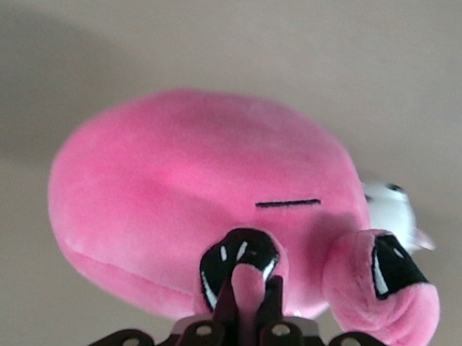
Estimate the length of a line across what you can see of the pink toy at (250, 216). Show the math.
True size: about 16.9 cm
Edge pixels: (49, 194), (385, 232)
Size in the image = sqrt((385 - 49)^2 + (232 - 194)^2) = 338 px
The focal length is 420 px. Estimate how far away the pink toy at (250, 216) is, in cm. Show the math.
Distance = focal length * true size / size in the image = 420 * 16.9 / 338 = 21.0 cm
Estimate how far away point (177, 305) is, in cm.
17.7
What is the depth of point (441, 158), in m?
0.710
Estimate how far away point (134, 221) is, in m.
0.193
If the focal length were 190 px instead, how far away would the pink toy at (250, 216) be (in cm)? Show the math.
Distance = focal length * true size / size in the image = 190 * 16.9 / 338 = 9.5 cm
